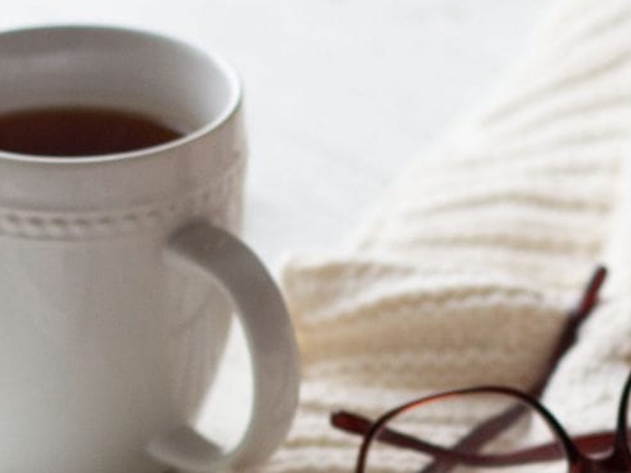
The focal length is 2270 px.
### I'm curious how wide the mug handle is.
Roughly 4cm.

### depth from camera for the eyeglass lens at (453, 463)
58cm.

